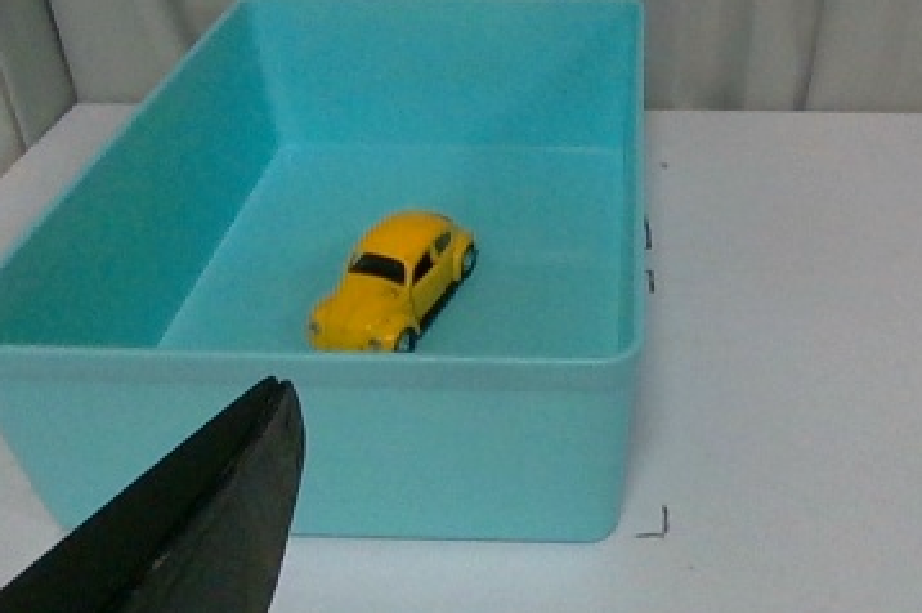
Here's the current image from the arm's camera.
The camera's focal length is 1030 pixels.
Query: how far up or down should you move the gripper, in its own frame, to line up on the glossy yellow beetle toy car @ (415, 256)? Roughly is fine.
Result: You'd move 8in down.
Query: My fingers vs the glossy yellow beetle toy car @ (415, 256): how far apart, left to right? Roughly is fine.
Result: About 4in left, I think.
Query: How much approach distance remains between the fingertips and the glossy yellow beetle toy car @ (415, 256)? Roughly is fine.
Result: Around 12in to go.
